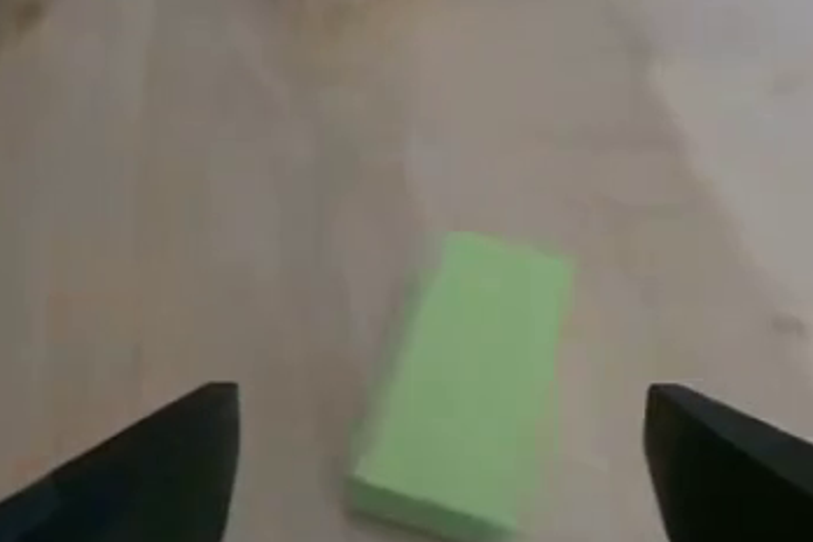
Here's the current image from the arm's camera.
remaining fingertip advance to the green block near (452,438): 0.022m
